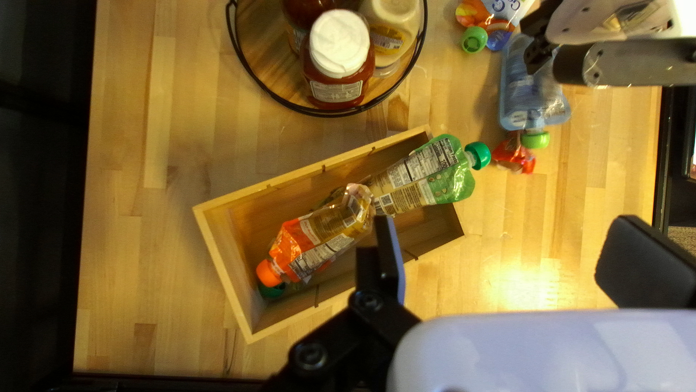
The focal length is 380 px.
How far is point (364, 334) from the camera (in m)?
0.10
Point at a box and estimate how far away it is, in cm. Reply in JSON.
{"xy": [240, 218], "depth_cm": 48.5}
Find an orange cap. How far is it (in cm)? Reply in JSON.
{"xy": [269, 278], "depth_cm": 42.8}
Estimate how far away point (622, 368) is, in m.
0.07
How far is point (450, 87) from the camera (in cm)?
51.1
